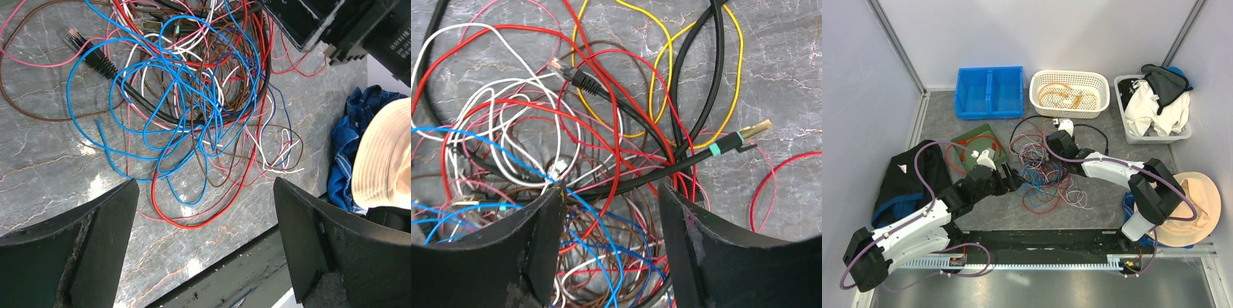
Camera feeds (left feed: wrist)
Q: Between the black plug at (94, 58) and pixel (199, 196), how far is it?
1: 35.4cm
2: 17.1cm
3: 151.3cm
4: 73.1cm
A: 2
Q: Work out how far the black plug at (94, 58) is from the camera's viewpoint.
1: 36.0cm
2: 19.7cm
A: 2
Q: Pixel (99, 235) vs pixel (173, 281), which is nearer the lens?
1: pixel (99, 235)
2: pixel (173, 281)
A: 1
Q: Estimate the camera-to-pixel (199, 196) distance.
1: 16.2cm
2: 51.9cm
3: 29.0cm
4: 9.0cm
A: 3
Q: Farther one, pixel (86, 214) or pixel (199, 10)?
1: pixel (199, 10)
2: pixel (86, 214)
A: 1
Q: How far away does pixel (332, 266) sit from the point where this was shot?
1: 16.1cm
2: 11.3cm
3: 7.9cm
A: 3
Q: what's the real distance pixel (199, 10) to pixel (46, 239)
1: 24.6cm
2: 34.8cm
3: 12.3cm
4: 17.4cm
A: 1
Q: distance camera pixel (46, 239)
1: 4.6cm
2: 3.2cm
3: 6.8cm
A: 3
